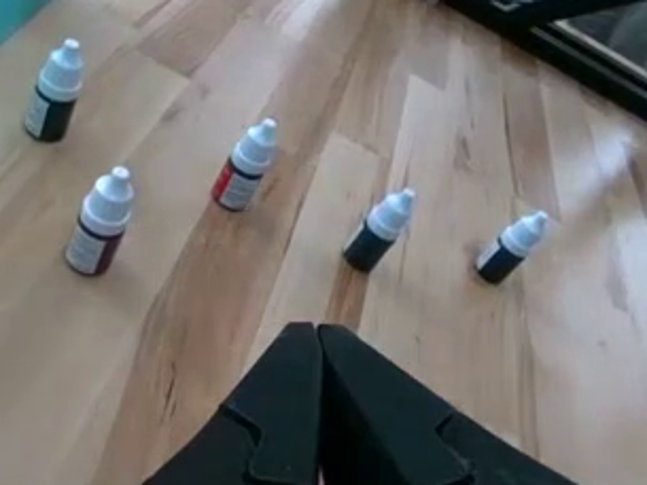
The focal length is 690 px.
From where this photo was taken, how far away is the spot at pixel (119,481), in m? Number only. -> 0.213
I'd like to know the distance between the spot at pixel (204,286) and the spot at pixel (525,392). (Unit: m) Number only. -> 0.167
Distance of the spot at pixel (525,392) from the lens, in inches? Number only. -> 13.5
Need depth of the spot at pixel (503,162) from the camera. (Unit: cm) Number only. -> 51.2
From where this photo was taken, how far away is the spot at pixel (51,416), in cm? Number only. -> 21.7
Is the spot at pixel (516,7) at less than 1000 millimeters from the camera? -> Yes
